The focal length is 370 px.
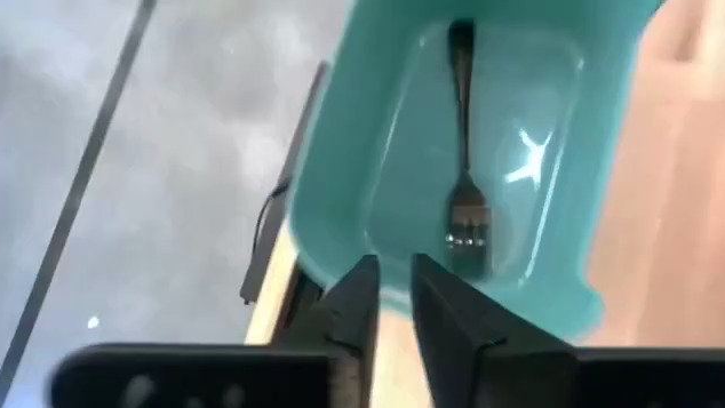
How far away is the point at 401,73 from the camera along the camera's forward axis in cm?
25.8

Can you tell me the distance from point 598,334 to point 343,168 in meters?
0.177

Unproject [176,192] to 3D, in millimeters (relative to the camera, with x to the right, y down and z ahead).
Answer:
(-669, -41, 1332)

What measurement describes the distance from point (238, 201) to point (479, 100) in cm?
114.6

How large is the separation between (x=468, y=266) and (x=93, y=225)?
158.7 cm

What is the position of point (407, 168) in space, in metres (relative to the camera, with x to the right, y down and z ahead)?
(0.030, -0.024, 0.250)

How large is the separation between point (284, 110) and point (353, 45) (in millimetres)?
1158

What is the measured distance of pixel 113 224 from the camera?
1.369 m

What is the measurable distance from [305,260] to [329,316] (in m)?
0.109

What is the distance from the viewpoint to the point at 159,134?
139.2 cm

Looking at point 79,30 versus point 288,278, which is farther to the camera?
point 79,30

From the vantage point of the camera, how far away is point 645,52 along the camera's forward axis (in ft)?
0.758

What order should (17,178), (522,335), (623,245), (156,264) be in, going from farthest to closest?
1. (17,178)
2. (156,264)
3. (623,245)
4. (522,335)

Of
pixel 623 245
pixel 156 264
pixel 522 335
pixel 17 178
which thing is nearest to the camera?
pixel 522 335

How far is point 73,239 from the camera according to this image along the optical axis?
1.396 meters

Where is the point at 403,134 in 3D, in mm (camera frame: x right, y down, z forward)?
(28, -48, 255)

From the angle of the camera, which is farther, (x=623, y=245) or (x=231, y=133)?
(x=231, y=133)

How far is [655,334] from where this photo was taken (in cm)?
20.5

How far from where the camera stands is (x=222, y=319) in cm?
121.2

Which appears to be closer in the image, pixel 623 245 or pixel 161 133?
pixel 623 245

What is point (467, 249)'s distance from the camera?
8.94 inches

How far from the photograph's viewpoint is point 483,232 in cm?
22.7

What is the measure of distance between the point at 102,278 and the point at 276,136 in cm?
82.2
